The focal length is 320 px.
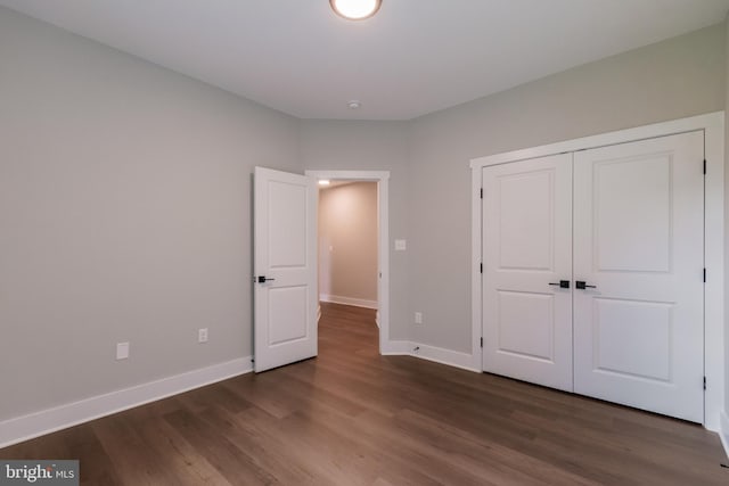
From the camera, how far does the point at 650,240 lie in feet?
8.10

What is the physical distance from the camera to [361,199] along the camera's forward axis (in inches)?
275

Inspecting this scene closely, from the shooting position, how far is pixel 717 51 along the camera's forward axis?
7.38ft

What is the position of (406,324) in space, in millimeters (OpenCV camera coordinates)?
(498, 981, 3889)

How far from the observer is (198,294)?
2994mm

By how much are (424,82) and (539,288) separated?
2.18 metres

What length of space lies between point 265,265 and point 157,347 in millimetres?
1153

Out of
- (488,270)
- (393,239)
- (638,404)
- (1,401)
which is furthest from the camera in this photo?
(393,239)

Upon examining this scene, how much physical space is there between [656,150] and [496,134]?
49.2 inches

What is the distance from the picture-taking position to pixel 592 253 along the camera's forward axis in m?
2.71

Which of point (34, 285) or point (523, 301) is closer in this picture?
point (34, 285)

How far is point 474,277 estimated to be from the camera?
11.1 ft

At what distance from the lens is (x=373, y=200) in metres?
6.81

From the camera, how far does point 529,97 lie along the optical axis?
9.94 ft

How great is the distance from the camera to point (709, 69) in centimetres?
228

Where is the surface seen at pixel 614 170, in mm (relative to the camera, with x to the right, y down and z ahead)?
(2008, -585, 2609)

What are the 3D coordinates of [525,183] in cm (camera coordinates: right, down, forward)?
(152, -56, 306)

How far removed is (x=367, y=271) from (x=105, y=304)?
16.0ft

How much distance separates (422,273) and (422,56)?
2214 millimetres

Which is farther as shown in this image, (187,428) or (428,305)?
(428,305)

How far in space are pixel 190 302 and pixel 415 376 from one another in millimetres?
2223

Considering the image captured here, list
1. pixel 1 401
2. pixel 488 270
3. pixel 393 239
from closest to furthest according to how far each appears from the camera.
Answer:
pixel 1 401
pixel 488 270
pixel 393 239
